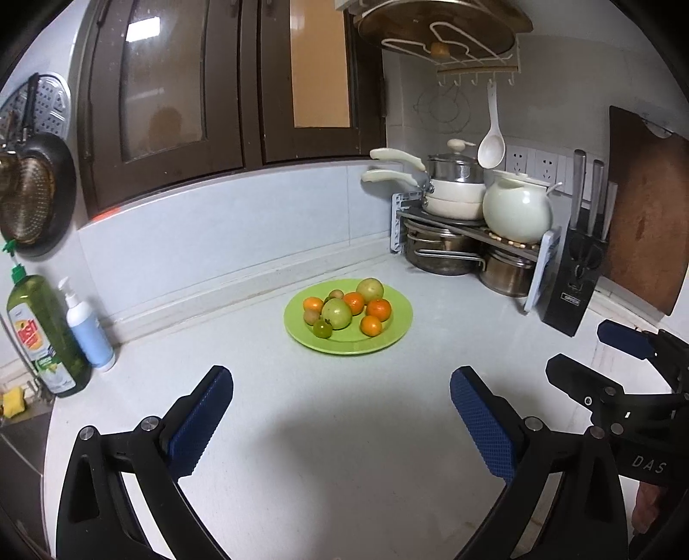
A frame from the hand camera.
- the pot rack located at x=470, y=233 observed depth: 49.4 cm
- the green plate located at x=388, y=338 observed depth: 39.3 cm
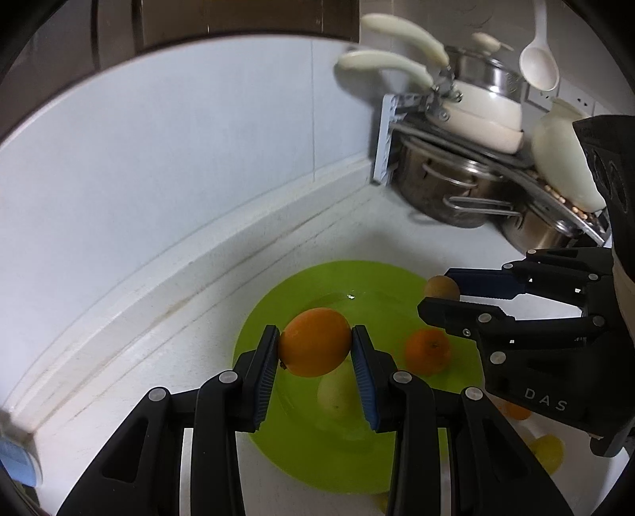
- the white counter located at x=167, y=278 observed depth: 21.8 cm
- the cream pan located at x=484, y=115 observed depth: 21.8 cm
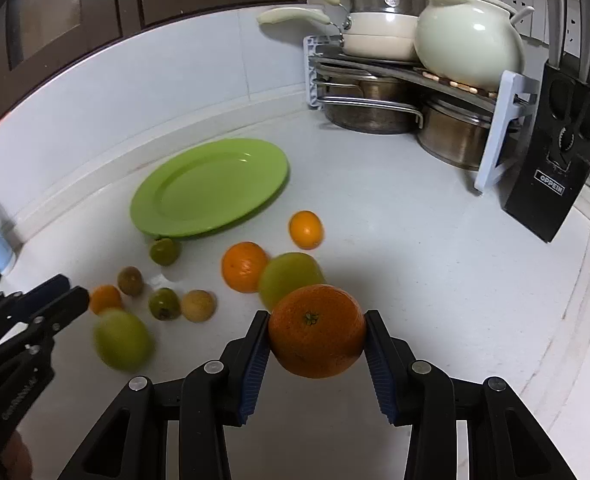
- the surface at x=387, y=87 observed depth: 35.4 cm
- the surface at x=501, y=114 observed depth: 19.3 cm
